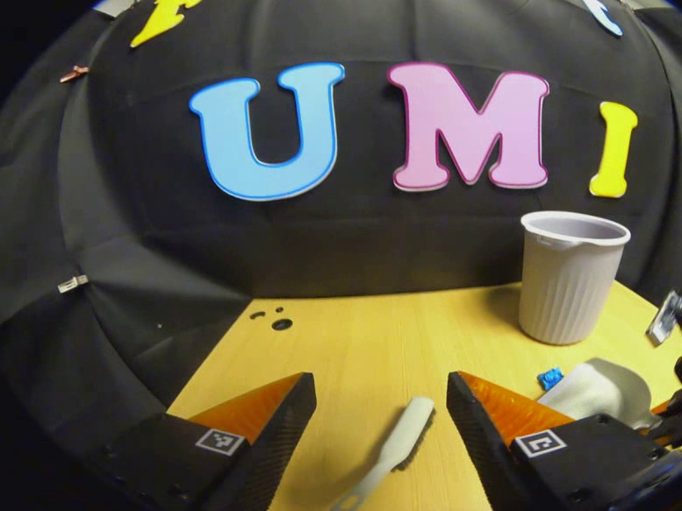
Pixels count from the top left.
Operator: The bin located at (571, 275) is how far from the camera?
a. 65.4 centimeters
b. 8.2 centimeters
c. 32.7 centimeters
d. 16.4 centimeters
Robot: c
Operator: Pixel (505, 96) is how far from the camera?
a. 36.0 centimeters
b. 142.1 centimeters
c. 71.6 centimeters
d. 282.3 centimeters
Robot: a
Operator: Pixel (292, 209) is how far from the camera?
a. 52.6 centimeters
b. 112.2 centimeters
Robot: a
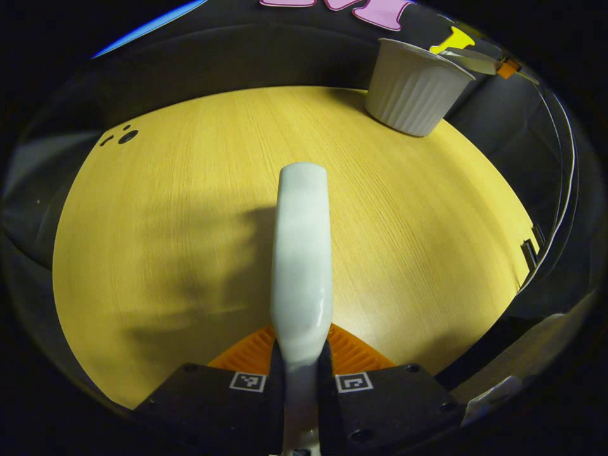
Operator: The wooden table located at (159, 209) is how far from the camera?
a. 20.6 centimeters
b. 11.1 centimeters
Robot: a
Operator: The white broom located at (302, 253) is how far from the camera?
a. 5.5 centimeters
b. 11.4 centimeters
c. 2.7 centimeters
Robot: b
Operator: Pixel (279, 90) is how far from the camera?
a. 19.2 centimeters
b. 38.7 centimeters
Robot: b
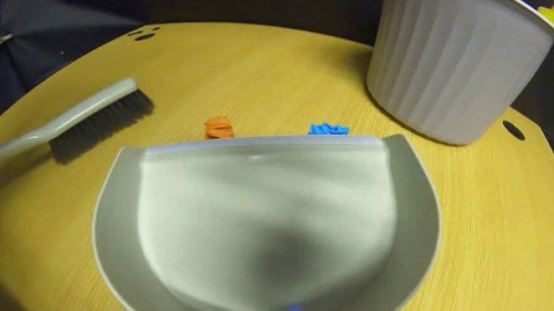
Operator: The orange scrap located at (218, 127) is how far from the camera?
a. 49.5 centimeters
b. 26.3 centimeters
Robot: b
Operator: Pixel (365, 267) is how far from the camera?
a. 3.3 centimeters
b. 7.0 centimeters
c. 14.6 centimeters
Robot: c
Operator: Pixel (348, 48) is how far from the camera?
a. 84.2 centimeters
b. 49.1 centimeters
c. 28.6 centimeters
Robot: b
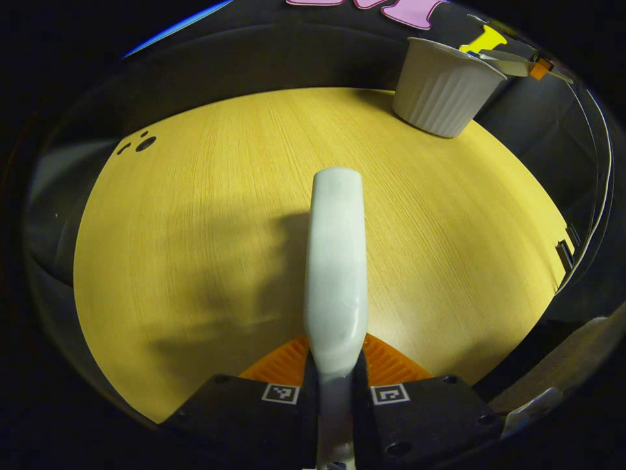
Operator: Pixel (322, 309) is how far from the camera?
a. 7.1 centimeters
b. 10.1 centimeters
c. 5.0 centimeters
Robot: b
Operator: The tabletop located at (190, 215) is how far from the camera?
a. 36.5 centimeters
b. 21.8 centimeters
Robot: b
Operator: Pixel (433, 314) is how far from the camera?
a. 59.0 centimeters
b. 26.7 centimeters
c. 18.0 centimeters
d. 39.7 centimeters
Robot: c
